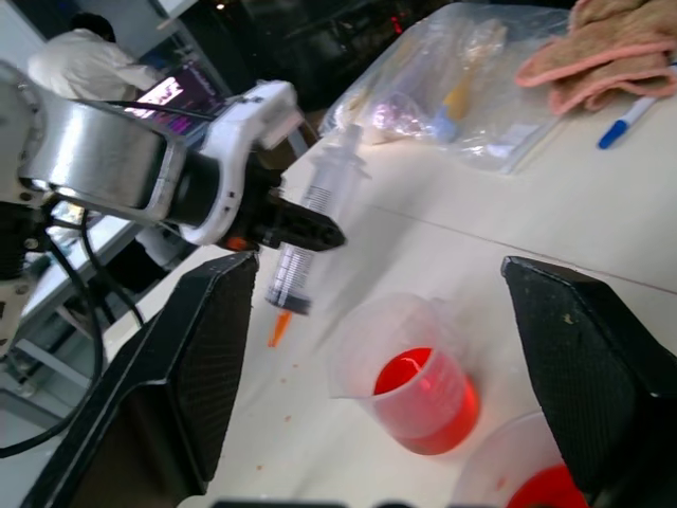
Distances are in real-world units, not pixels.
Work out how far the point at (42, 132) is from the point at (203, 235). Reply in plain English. Approximately 4 in.
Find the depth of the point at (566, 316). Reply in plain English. Estimated at 3 in.
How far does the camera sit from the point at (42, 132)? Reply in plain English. 9 in, roughly.
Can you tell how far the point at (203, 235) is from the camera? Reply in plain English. 11 in from the camera.
